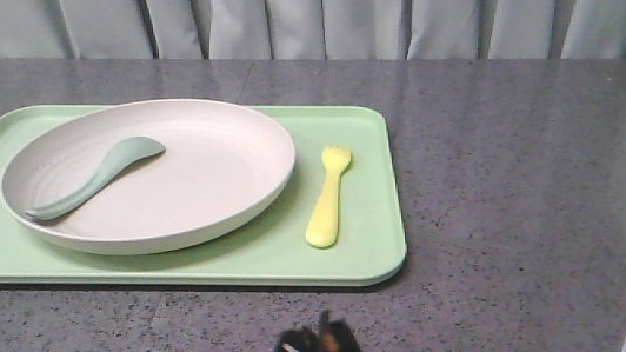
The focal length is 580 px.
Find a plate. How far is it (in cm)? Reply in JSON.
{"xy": [224, 167], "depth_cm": 50.6}
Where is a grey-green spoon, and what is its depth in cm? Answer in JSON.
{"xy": [130, 150], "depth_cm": 49.8}
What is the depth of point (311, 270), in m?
0.386
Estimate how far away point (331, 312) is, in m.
0.358
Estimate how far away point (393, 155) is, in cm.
52.4
